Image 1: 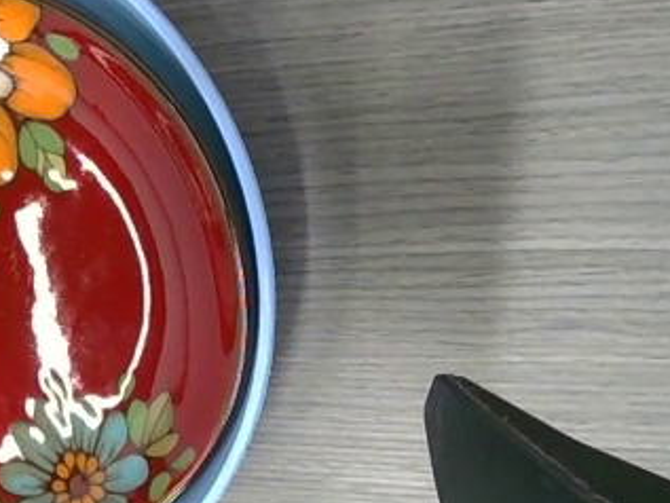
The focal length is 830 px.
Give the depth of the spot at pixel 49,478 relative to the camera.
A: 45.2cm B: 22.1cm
B
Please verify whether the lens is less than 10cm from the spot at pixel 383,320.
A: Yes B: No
B
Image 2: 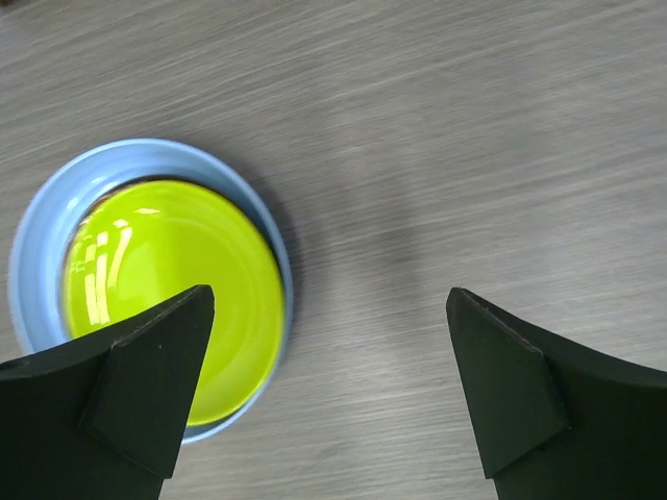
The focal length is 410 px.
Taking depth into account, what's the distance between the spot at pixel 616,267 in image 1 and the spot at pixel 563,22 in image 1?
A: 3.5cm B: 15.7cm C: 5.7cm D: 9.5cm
C
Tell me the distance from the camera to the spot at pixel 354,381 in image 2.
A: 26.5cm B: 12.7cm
A
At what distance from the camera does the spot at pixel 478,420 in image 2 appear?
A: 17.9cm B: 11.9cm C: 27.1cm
B
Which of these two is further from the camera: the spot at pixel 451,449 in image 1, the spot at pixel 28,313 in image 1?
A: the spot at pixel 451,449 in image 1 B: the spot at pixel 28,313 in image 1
B
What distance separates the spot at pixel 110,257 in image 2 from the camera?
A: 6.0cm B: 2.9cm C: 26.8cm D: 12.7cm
C
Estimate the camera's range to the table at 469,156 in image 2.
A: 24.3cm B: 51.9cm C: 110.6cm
A
